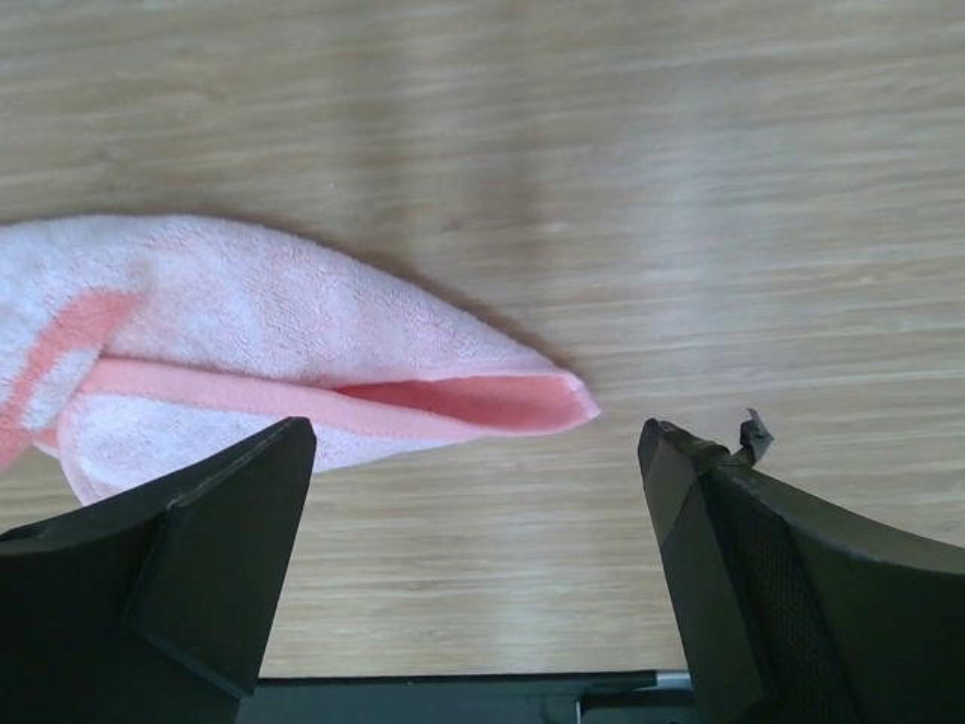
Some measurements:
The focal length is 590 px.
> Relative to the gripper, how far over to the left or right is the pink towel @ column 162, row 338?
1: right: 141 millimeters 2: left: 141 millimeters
2
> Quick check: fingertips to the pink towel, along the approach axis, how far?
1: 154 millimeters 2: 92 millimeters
2
